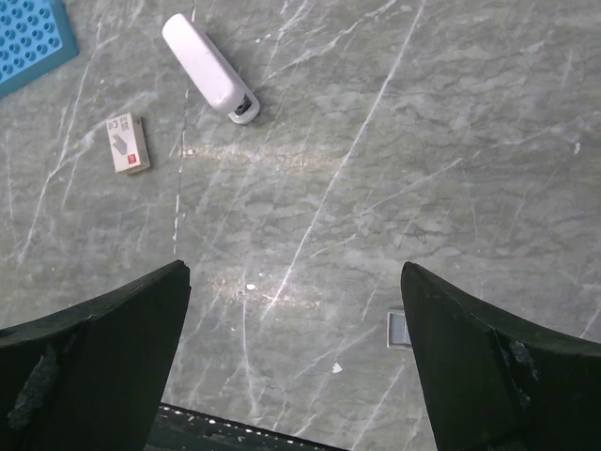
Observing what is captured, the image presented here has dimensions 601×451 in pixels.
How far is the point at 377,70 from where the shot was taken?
0.31m

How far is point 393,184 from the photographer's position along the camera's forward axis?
312 mm

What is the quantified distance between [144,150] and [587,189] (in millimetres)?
385

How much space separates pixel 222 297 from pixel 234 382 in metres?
0.08

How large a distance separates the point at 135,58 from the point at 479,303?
396mm

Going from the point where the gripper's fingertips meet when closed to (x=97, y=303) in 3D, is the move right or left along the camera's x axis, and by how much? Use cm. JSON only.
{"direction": "left", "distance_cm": 5.1}

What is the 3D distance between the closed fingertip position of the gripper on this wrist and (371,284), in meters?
0.18

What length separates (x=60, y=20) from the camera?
0.38m

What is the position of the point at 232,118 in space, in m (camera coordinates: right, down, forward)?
(-0.068, -0.095, 0.336)

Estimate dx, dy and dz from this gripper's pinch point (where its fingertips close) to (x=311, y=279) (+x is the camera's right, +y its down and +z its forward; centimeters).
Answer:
(0.9, 3.2, 18.3)

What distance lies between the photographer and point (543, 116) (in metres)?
0.28

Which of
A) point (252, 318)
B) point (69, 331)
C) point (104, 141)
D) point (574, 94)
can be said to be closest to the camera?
point (69, 331)

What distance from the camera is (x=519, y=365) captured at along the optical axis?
0.07 meters

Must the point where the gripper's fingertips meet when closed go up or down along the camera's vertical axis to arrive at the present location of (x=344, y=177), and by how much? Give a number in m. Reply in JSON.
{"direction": "up", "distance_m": 0.059}

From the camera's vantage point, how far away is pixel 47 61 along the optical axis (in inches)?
14.93

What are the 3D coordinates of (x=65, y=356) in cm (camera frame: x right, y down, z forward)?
(-4.9, 2.7, 7.4)

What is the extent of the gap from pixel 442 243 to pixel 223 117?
0.746 ft

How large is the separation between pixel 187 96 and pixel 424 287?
12.52 inches

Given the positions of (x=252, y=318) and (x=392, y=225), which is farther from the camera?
(x=252, y=318)

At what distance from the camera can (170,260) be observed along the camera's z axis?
36.7 cm

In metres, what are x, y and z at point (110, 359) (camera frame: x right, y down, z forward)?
(-0.049, 0.034, 0.091)

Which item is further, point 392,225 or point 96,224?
point 96,224

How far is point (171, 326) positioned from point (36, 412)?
6.2 centimetres

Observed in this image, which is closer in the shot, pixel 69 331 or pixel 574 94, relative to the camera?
pixel 69 331

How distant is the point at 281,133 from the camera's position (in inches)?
13.19

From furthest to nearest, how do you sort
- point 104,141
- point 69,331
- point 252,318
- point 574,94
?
point 104,141 > point 252,318 > point 574,94 > point 69,331

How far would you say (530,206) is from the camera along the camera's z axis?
288 mm
